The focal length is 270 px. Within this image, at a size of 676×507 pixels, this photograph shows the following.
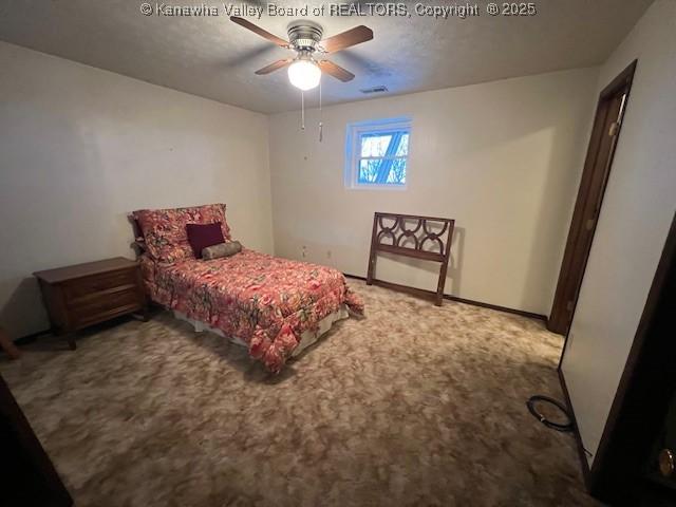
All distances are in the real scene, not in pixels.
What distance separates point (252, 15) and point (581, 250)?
313 centimetres

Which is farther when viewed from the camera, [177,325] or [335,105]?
[335,105]

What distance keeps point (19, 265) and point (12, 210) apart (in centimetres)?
46

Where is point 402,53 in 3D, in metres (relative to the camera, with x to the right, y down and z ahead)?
(0.51, -1.56, 2.12)

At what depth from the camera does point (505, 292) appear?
3.03 m

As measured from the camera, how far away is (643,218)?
126 cm

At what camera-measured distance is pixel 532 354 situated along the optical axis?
230 centimetres

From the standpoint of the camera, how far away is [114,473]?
1.32 m

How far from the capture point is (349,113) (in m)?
3.60

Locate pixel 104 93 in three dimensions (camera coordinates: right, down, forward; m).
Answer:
(-2.23, -1.52, 2.59)

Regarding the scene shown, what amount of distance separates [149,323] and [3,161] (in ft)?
5.62

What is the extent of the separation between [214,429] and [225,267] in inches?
58.4

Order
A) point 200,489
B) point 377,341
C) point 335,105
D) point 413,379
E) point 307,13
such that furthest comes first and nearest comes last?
point 335,105 > point 377,341 > point 413,379 > point 307,13 > point 200,489

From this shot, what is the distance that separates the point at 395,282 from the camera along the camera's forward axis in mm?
3691

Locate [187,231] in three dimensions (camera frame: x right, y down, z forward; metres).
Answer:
(-1.69, -0.24, 3.05)

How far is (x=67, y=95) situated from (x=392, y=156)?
3284 mm

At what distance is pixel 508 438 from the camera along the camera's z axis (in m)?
1.54

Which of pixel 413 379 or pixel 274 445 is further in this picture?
pixel 413 379

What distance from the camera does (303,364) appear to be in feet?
7.01

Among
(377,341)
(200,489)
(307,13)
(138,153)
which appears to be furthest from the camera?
(138,153)

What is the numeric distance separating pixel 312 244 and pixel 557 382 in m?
3.32

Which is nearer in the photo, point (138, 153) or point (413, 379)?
point (413, 379)

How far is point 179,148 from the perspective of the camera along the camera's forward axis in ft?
10.7
